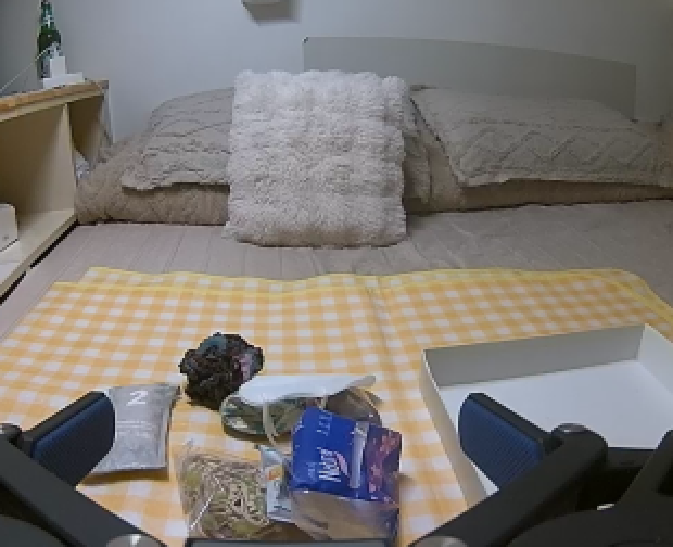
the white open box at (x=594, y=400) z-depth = 537 mm
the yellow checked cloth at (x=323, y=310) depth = 766 mm
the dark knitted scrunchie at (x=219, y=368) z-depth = 535 mm
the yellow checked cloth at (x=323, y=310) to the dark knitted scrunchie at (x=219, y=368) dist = 257 mm
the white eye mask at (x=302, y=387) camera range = 501 mm
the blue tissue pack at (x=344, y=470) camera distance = 366 mm
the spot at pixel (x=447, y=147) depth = 1226 mm
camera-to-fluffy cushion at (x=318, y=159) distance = 994 mm
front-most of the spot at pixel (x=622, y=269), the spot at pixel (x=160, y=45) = the spot at pixel (x=622, y=269)
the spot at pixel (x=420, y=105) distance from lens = 1367 mm
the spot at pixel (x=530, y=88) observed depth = 1504 mm
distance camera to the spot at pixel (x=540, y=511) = 70 mm
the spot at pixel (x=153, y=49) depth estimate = 1306 mm
